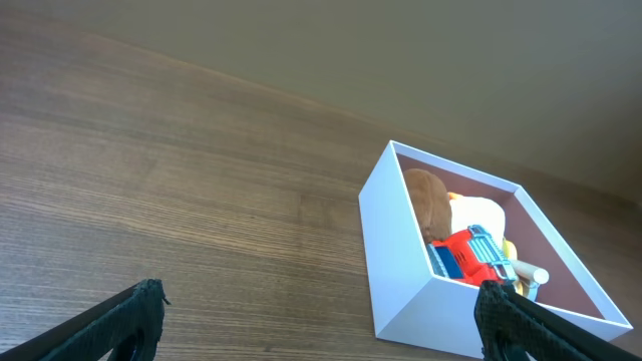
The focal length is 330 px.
- Looking at this photo, what's the depth of point (385, 223)? Reply in plain English.
- About 12.7 inches from the camera.
- Distance of point (112, 23) from the lens? Reply in plain English.
- Its depth is about 20.0 inches.
- Estimate the distance from the camera to point (520, 182). Reply in plain English.
- 26.9 inches, roughly.
